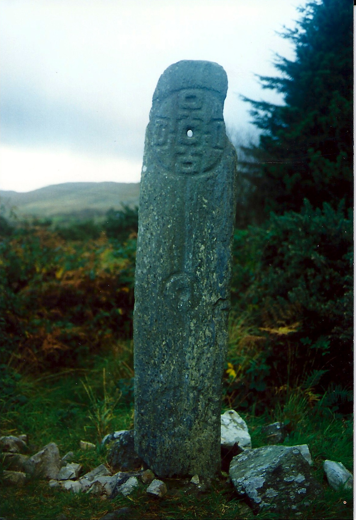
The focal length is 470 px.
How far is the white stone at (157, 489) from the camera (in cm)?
279.5
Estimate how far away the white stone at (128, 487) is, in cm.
285.4
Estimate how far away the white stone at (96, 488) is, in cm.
294.3
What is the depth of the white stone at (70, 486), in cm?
307.0
